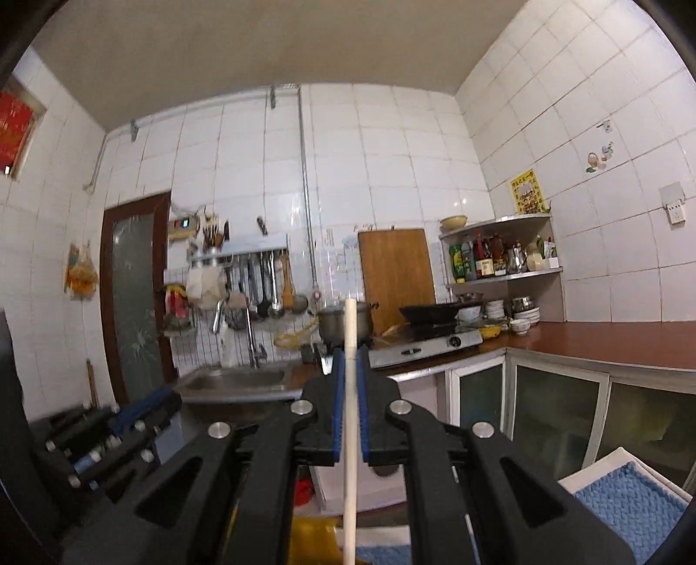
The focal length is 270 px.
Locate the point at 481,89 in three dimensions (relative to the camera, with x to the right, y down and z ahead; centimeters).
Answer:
(102.8, -152.3, 146.6)

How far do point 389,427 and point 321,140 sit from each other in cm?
182.7

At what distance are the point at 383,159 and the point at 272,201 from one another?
0.782 meters

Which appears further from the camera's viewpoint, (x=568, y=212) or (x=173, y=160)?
(x=173, y=160)

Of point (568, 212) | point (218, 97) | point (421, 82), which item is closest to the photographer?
point (568, 212)

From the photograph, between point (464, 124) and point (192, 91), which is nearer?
point (192, 91)

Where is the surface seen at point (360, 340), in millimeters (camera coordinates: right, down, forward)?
(51, 232, 1109)

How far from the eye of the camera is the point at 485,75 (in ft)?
4.446

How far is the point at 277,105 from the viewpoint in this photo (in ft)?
5.116

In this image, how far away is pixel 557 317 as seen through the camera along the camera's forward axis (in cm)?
122.2

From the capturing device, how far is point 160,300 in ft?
4.452

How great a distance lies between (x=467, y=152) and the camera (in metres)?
1.773

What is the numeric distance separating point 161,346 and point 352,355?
170.8cm

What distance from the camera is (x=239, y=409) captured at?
90.8cm

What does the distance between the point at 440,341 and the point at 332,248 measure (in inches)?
31.76

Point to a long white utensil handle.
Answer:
[350, 417]

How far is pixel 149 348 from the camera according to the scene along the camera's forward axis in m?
1.327

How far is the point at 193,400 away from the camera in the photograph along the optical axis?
80.6 cm
